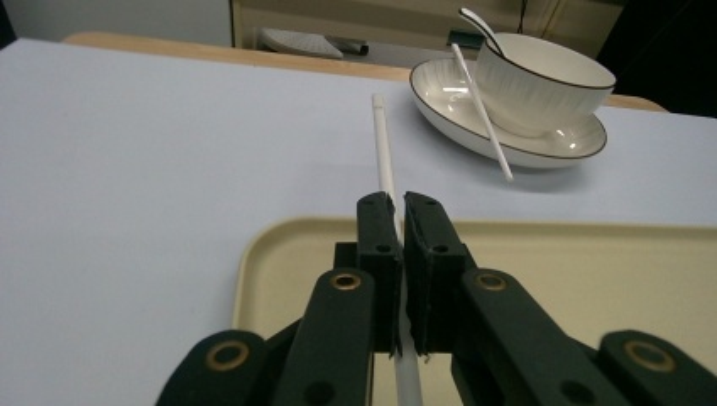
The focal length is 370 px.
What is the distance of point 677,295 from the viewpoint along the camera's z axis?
220 millimetres

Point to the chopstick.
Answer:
(383, 148)

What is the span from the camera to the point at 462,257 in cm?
7.5

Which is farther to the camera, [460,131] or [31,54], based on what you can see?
[31,54]

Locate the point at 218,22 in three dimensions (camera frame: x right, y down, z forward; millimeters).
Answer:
(-468, -609, 1234)

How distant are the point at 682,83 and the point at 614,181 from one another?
36.29 inches

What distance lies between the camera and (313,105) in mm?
324

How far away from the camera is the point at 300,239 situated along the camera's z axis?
0.653ft

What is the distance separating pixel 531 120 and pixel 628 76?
3.618 feet

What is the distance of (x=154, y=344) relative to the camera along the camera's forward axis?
0.489 feet

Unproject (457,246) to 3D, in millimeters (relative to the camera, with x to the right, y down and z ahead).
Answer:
(21, 9, 78)

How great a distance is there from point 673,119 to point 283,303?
534 mm

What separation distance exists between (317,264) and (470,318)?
0.131m

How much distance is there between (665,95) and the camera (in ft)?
3.243

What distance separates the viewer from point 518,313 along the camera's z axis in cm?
6.1

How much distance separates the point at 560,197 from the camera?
0.283 meters

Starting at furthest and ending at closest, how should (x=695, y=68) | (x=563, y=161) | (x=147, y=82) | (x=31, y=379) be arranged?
(x=695, y=68)
(x=147, y=82)
(x=563, y=161)
(x=31, y=379)

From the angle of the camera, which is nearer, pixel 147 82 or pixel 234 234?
pixel 234 234
